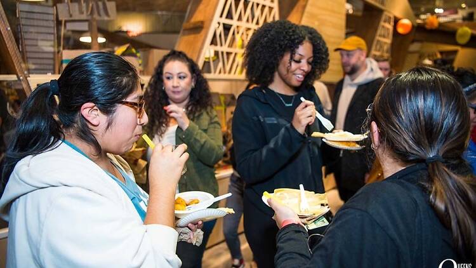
The estimated length of the white plastic fork at (322, 119) is eighteen centimetres.
Along its longest axis, the food on plate at (296, 200) measures eighteen centimetres.
Along its longest axis, the white paper plate at (299, 215) measures twenty-one centimetres.
The estimated distance from the yellow cap at (352, 44) to the white paper plate at (299, 215) is two hundred seventeen centimetres.
